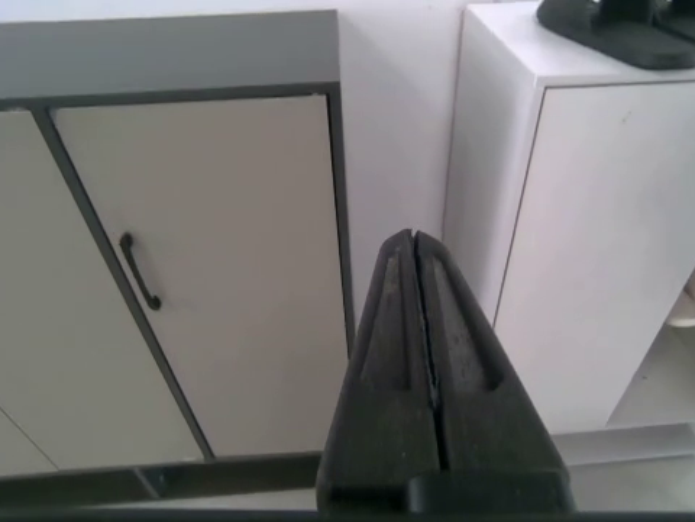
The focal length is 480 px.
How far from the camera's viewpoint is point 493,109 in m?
0.586

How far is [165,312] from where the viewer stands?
63.0cm

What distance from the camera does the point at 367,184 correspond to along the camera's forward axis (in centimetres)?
85.3

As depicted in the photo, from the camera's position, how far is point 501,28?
1.859ft

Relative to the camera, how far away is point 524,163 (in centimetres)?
51.5

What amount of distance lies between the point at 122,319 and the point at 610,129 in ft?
2.065

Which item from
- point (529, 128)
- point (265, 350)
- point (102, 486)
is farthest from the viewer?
point (102, 486)

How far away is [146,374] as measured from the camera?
27.71 inches

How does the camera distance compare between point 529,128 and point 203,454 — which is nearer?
point 529,128

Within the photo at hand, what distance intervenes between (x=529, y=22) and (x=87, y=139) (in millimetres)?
522

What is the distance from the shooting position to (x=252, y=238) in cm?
56.4

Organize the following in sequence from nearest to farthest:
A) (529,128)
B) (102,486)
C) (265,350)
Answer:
(529,128) → (265,350) → (102,486)

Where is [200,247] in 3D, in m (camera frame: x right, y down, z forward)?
(-0.172, -0.016, 0.569)

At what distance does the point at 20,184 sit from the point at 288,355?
37.9cm

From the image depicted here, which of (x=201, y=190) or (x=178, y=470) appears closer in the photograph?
(x=201, y=190)

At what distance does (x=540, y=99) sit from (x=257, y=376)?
1.746 ft

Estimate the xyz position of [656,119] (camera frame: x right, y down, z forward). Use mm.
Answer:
(328, -150, 482)

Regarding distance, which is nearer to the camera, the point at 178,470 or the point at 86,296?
the point at 86,296

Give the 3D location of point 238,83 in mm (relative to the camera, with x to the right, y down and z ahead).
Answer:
(-106, -173, 470)

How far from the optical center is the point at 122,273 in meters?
0.588

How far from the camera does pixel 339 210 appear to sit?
0.546m

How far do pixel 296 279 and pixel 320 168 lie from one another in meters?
0.155

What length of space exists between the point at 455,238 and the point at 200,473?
2.258 feet
